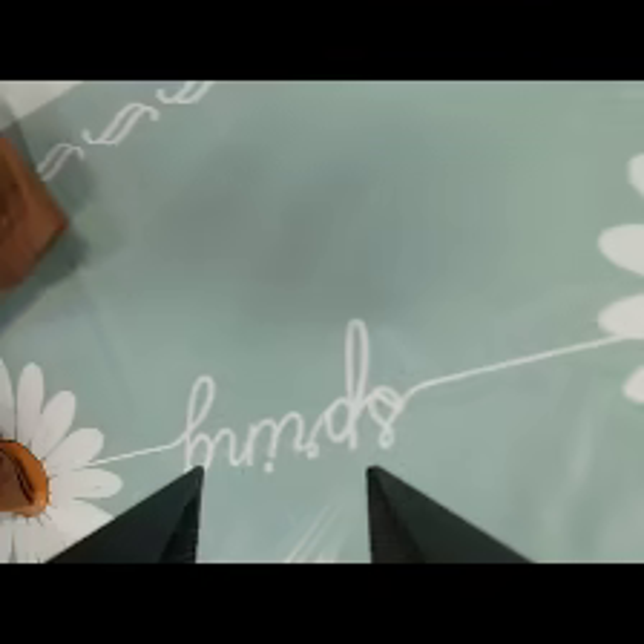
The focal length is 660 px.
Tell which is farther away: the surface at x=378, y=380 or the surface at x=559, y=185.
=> the surface at x=378, y=380
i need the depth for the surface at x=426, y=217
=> 19.9 cm
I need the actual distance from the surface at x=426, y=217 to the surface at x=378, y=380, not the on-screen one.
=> 5.6 cm
